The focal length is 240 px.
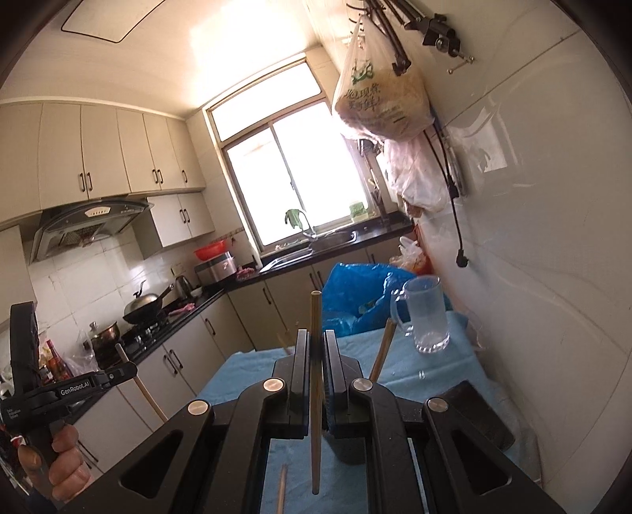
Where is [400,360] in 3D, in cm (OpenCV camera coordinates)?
(19.3, 18.8, 47.7)

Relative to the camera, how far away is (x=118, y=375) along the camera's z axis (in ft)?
0.585

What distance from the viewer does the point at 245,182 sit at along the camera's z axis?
2206 mm

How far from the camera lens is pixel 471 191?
0.436 m

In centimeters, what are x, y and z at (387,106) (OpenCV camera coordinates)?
(16.6, -36.4, 42.0)

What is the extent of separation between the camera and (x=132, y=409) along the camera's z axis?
783 mm

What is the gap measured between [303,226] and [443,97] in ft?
5.373

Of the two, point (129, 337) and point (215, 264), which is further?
point (215, 264)

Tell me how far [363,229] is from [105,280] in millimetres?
2039

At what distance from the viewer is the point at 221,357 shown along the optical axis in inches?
60.51

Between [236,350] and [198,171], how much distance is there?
174.5 cm

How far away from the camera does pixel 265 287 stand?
1.732 m

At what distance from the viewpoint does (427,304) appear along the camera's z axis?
433 mm

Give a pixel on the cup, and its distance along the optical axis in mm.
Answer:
(348,451), 270 mm

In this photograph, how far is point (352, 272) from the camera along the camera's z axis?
88.3 cm

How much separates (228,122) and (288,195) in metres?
1.050

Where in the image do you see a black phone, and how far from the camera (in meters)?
(478,411), 0.258 meters

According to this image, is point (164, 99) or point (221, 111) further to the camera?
point (221, 111)

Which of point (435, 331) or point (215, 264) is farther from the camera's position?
point (215, 264)
